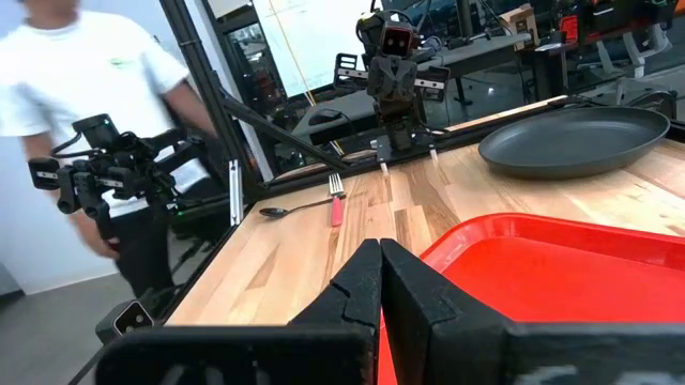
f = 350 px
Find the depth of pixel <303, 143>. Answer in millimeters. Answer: 764
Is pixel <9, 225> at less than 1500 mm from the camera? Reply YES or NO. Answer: NO.
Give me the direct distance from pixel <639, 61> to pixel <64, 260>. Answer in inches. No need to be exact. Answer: 198
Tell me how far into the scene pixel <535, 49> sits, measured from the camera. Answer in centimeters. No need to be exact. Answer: 224
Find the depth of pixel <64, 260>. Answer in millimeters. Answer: 2799
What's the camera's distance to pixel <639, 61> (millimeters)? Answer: 2890
